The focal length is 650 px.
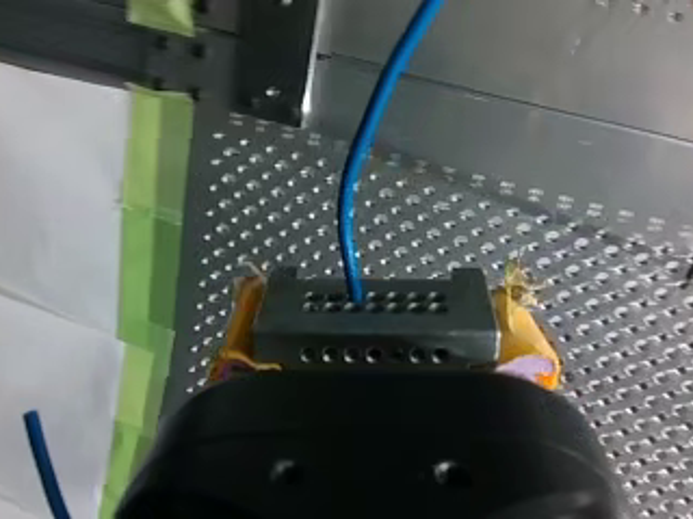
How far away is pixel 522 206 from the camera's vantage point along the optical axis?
0.457 metres

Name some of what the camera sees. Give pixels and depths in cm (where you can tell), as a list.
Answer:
- table (620, 217): 44.2 cm
- connector (371, 310)

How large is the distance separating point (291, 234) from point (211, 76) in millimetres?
130

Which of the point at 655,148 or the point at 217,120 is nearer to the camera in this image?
the point at 655,148

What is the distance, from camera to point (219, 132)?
0.503 meters

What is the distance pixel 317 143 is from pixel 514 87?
0.478 feet

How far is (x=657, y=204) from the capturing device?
0.433m

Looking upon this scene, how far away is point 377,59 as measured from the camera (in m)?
0.454

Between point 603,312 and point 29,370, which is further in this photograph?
point 29,370

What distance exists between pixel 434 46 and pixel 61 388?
461 mm

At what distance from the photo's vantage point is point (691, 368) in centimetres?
45.5

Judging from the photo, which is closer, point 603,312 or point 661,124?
point 661,124

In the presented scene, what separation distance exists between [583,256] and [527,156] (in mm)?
82

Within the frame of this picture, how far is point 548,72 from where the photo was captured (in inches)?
16.82

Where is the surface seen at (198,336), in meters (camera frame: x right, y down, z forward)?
(-0.127, 0.066, 0.565)

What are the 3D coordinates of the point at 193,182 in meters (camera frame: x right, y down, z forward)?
(-0.120, -0.060, 0.523)

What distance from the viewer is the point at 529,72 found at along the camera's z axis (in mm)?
431

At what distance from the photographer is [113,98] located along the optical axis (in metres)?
0.521
